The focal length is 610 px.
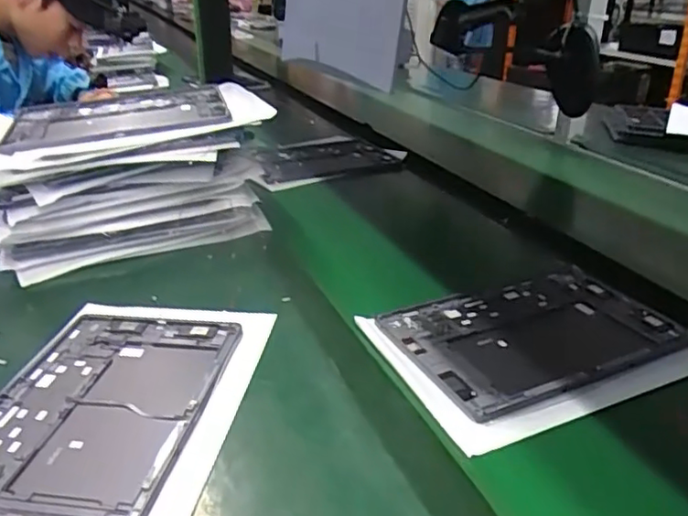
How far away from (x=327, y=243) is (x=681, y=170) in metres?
0.67

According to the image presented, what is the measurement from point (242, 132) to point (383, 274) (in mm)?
242

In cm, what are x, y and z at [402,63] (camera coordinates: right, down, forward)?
(21.2, -70.9, 222.2)

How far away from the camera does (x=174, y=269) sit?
2.434 ft

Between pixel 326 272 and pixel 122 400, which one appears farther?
pixel 326 272

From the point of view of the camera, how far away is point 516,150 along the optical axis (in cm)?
113.6

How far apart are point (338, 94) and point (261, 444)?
5.234 feet

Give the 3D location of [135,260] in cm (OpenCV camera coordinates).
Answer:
(-25.3, 0.3, 73.9)

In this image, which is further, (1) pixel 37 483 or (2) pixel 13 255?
(2) pixel 13 255

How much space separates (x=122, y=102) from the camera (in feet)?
2.67

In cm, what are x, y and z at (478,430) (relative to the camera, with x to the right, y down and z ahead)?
(10.1, 13.0, 46.2)

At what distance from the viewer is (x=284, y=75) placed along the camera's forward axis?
2.46 m

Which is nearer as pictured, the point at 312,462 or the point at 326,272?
the point at 312,462

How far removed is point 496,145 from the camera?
3.857 feet

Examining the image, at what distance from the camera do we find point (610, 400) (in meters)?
0.50

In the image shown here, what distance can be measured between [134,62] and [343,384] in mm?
1873

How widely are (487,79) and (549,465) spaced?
1.87 meters

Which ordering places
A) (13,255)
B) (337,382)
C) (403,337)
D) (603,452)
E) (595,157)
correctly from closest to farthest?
(603,452) < (337,382) < (403,337) < (13,255) < (595,157)

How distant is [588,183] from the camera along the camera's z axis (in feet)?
3.33

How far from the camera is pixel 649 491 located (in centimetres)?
41.8

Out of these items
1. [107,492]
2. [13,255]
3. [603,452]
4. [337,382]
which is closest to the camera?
[107,492]

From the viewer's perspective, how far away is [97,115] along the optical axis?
30.73 inches

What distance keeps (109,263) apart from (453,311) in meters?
0.42
